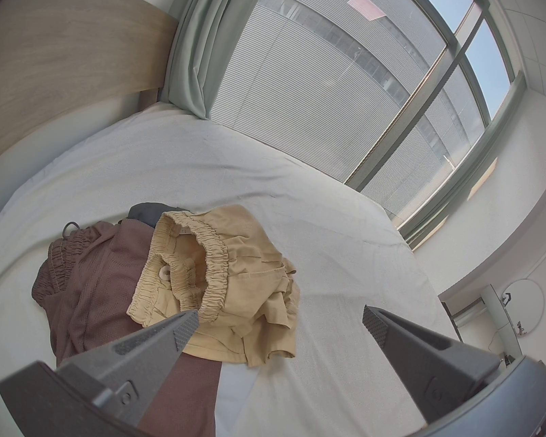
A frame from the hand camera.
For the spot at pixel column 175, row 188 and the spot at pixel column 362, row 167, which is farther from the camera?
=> the spot at pixel column 362, row 167
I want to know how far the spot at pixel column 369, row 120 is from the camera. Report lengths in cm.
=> approx. 117 cm
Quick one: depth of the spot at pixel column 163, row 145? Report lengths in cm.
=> approx. 53 cm
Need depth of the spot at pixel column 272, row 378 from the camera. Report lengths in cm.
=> approx. 23 cm
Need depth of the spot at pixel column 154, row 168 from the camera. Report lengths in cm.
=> approx. 44 cm
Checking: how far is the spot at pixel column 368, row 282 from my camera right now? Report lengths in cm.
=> approx. 55 cm
